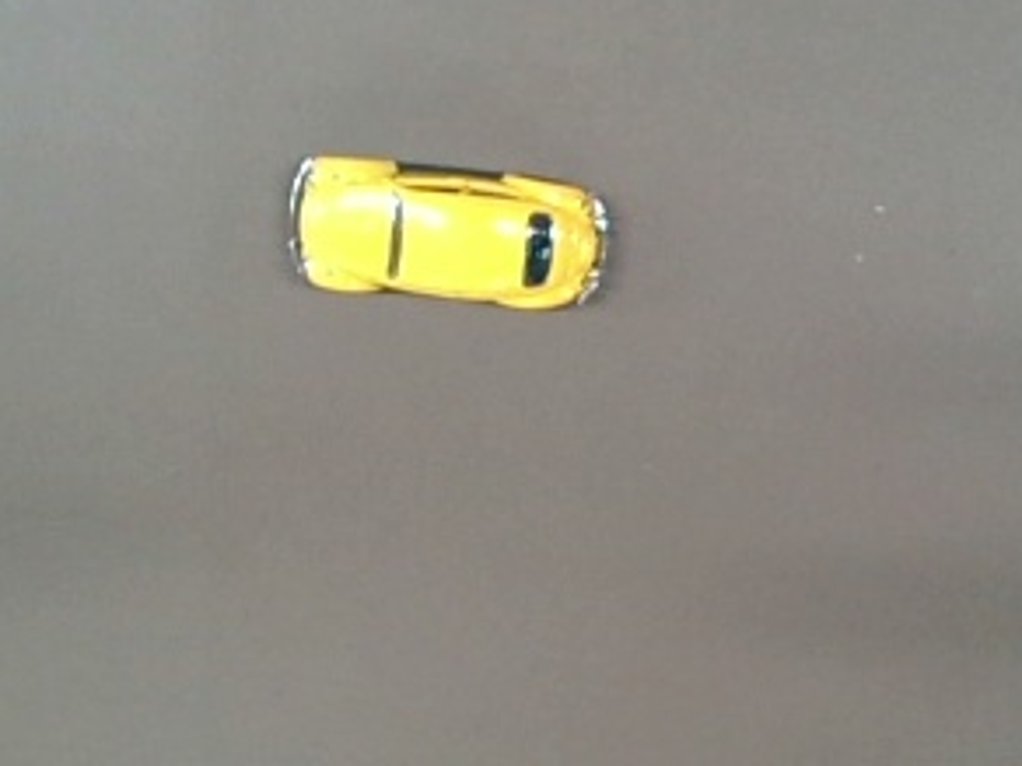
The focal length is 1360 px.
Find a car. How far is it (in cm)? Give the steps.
Location: (516, 239)
Endpoints: (292, 218), (606, 247)
Apparent size = sqrt((606 - 292)^2 + (247 - 218)^2) = 315 px
True size: about 11.0 cm
Distance from the camera = focal length * true size / apparent size = 1360 * 11.0 / 315 = 47.5 cm
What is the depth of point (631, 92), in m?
0.483
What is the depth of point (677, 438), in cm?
51.7
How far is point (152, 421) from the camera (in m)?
0.514
